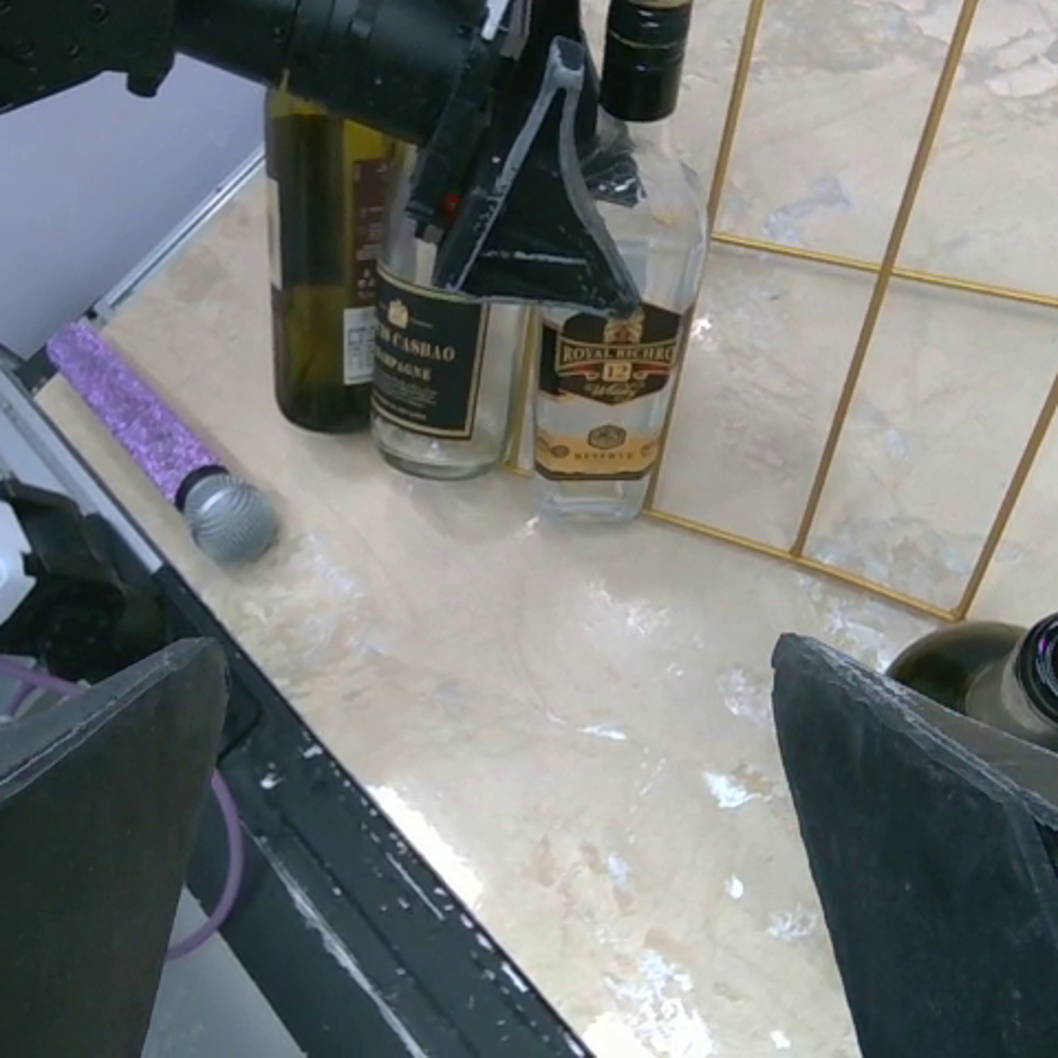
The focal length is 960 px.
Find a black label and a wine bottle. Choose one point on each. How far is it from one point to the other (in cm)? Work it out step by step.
Black label: at (426, 342), depth ~ 49.5 cm
Wine bottle: at (329, 155), depth ~ 48.4 cm
Difference in the image plane ~ 10.5 cm
Depth difference = 49.5 - 48.4 = 1.1 cm
Total distance = sqrt(difference in the image plane**2 + depth difference**2) = sqrt(10.5**2 + 1.1**2) = 10.6 cm
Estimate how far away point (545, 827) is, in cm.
51.2
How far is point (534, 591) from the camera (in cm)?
55.7
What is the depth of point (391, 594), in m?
0.580
